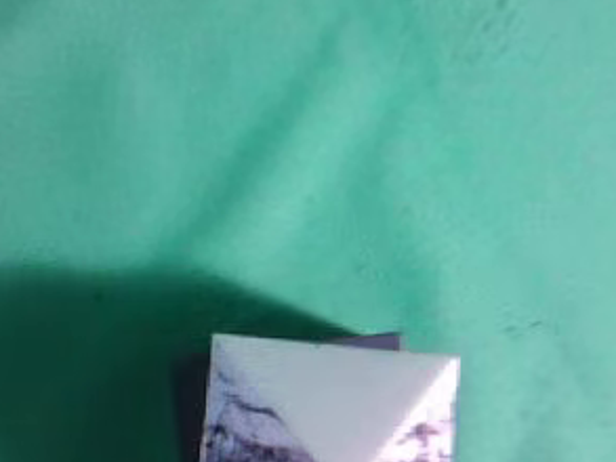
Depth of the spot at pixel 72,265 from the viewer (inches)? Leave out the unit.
13.5
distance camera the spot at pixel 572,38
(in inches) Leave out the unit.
14.5
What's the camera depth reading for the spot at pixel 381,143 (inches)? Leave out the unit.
14.0
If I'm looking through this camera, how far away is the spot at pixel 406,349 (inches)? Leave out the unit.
13.5
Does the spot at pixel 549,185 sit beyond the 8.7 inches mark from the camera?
Yes
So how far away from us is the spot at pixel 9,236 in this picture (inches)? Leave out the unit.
13.5
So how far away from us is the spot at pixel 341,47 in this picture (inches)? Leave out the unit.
14.3
